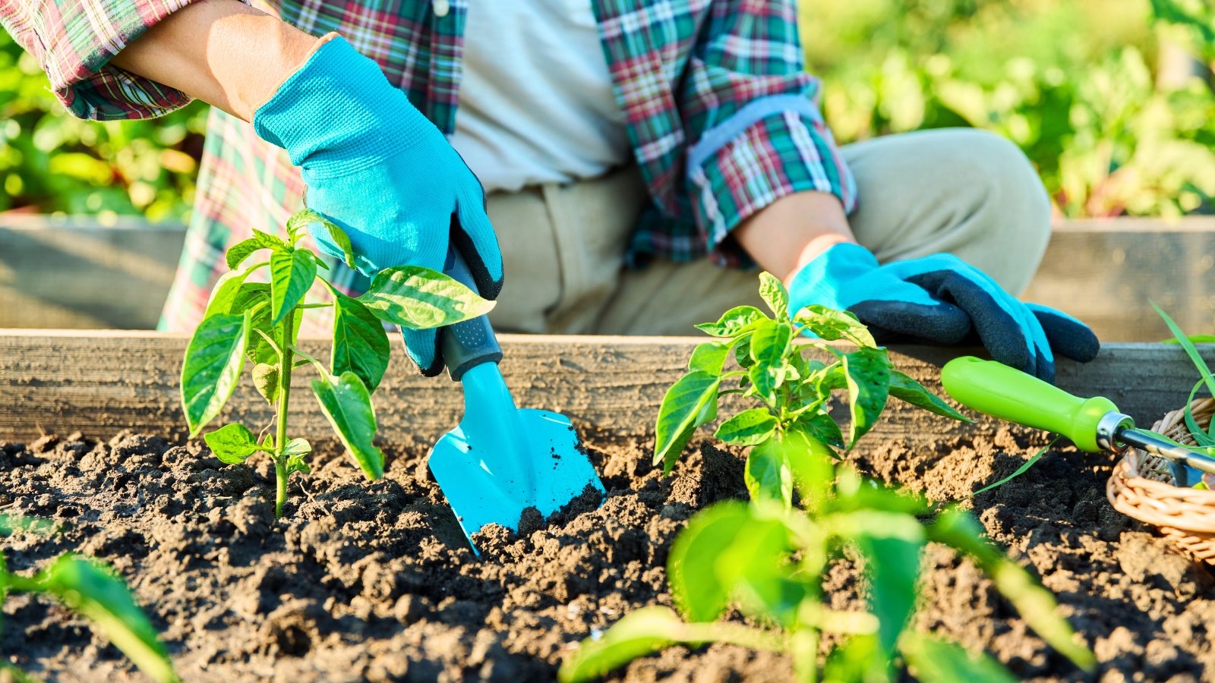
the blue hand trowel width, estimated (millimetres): 89
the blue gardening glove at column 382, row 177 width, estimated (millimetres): 97
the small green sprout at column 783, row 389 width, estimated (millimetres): 145
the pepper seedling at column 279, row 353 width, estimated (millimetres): 157
